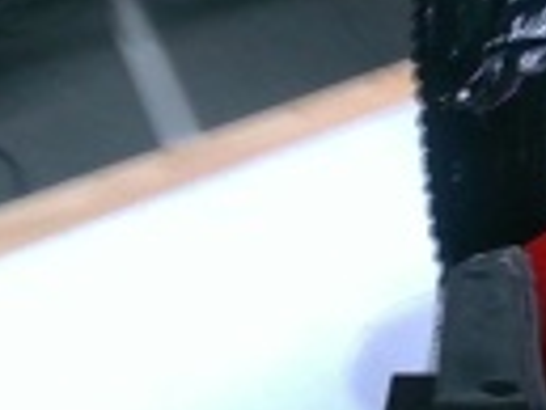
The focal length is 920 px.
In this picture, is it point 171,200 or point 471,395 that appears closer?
point 471,395

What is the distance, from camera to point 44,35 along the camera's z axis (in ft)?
6.22

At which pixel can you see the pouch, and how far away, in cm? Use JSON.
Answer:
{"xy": [531, 23], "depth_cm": 13.2}

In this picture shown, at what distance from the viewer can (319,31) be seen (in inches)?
68.93

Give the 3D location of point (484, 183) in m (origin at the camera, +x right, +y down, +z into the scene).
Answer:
(0.031, -0.003, 0.133)

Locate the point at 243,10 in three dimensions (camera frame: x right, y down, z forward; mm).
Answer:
(-46, -369, 1843)

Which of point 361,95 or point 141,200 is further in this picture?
point 361,95

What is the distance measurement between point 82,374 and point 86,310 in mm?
34

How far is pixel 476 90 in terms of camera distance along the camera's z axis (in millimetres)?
136

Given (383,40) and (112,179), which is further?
(383,40)

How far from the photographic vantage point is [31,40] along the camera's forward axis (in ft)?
6.19

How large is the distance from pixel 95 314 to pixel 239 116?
47.67 inches

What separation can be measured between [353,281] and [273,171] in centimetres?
8.4

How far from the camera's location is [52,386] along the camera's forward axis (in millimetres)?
376

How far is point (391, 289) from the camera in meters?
0.38

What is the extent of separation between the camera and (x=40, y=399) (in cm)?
37.3

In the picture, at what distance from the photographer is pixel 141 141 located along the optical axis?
1599mm

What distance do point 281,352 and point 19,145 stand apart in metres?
1.35
